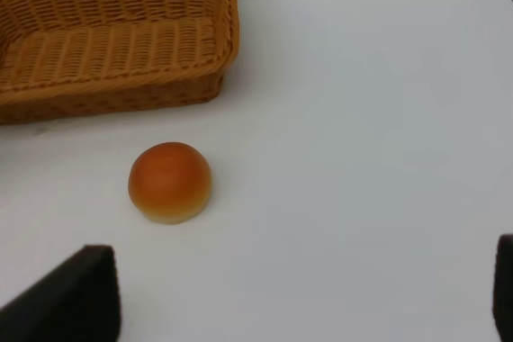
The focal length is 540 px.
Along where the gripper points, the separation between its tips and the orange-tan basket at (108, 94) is 15.1 inches.
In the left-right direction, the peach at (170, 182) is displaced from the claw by 3.7 inches left.
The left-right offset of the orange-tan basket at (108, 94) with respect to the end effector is 6.7 inches left.
